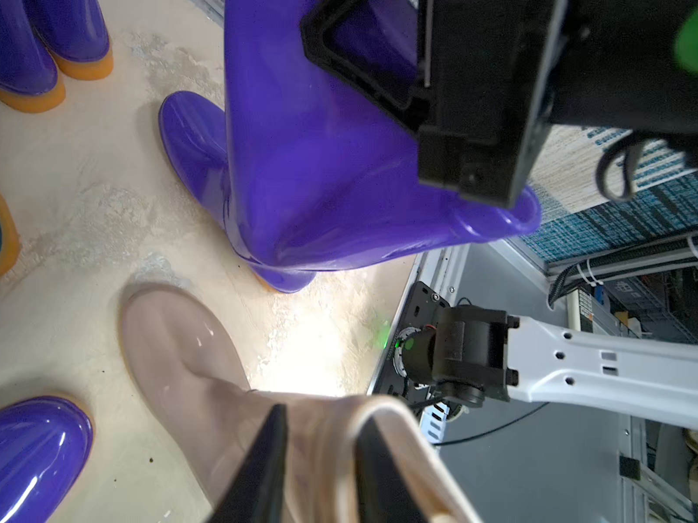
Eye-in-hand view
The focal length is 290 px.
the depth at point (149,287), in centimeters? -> 28.2 centimeters
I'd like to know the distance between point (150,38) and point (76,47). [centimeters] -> 10.4 centimeters
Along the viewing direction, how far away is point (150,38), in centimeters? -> 33.9 centimeters
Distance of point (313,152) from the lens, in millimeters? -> 155 millimeters
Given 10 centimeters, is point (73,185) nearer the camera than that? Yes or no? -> no
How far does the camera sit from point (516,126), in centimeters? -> 7.7 centimeters
